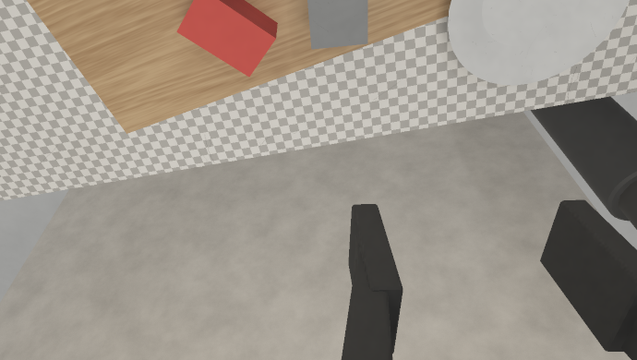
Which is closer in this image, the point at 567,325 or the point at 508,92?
the point at 508,92

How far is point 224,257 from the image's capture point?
89.3 cm

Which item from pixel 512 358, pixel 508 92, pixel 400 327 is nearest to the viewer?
pixel 508 92

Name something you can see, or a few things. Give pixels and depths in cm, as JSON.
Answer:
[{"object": "block", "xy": [228, 27], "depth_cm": 38.2}, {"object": "cube", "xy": [338, 8], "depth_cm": 36.6}, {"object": "plate", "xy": [534, 16], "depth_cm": 42.3}]

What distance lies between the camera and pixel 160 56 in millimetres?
435

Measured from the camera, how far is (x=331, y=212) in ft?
3.078

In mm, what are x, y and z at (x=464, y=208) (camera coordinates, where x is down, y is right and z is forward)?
(55, 281, 884)

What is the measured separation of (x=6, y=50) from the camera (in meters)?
0.426

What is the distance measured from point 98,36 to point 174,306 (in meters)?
0.550

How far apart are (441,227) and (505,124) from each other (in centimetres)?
36.2

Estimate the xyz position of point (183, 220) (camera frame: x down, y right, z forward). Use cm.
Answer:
(9.2, -31.0, 100.4)

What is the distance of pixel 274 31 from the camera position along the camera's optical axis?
0.399m

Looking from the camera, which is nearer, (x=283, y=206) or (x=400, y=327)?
(x=400, y=327)

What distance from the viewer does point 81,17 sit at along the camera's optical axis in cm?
40.7

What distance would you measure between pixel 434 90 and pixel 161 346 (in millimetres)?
615

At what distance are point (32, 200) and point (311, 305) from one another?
3.827ft

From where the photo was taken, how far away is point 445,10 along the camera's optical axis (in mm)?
420

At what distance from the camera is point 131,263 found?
925mm
